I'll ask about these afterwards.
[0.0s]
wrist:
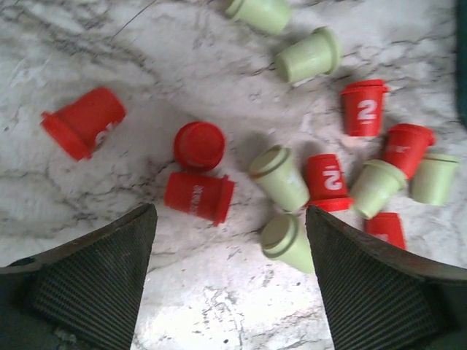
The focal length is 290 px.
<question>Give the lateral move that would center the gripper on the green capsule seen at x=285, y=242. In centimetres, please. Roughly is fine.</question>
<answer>4 to the right</answer>
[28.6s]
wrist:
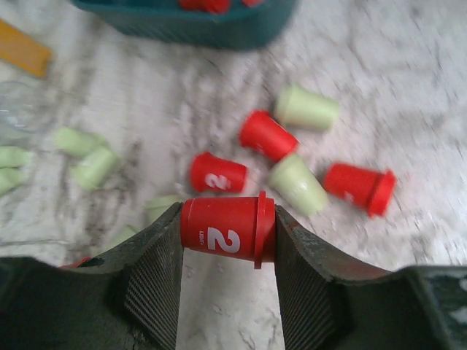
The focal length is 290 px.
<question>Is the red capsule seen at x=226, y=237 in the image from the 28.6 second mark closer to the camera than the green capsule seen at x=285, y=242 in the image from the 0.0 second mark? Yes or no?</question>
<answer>yes</answer>
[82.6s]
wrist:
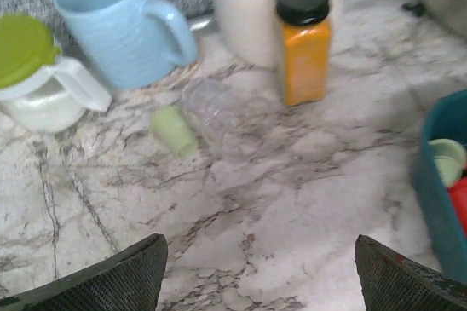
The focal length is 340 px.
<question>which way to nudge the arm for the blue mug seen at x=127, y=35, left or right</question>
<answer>left</answer>
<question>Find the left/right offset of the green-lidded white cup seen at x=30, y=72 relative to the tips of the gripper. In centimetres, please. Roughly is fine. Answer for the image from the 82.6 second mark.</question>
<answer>19 to the left</answer>
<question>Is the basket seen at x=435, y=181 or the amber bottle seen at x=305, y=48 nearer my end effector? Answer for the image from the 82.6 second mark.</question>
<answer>basket</answer>
